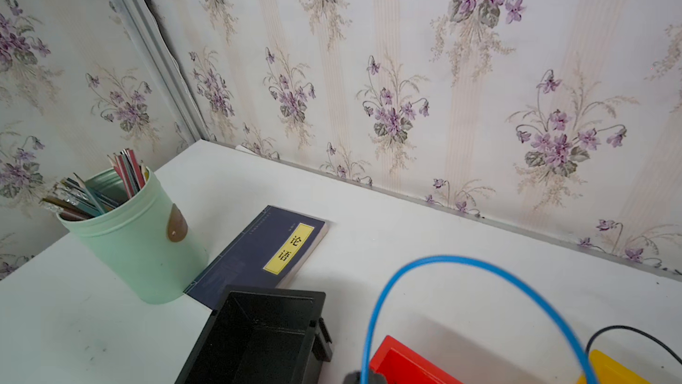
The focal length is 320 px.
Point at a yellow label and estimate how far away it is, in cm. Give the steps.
Pixel: (291, 246)
Edges: (270, 272), (309, 225)
Size in the image = sqrt((309 - 270)**2 + (272 - 225)**2) = 61 px
Real size ~ 9.0 cm
Depth = focal length * real size / size in the image = 320 * 9.0 / 61 = 47.2 cm
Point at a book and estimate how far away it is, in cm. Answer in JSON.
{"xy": [263, 258], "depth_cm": 47.0}
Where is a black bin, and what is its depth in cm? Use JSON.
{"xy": [248, 379], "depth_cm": 35.6}
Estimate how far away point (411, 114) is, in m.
0.48
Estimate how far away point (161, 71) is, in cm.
68.6
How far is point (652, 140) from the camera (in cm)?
34.7
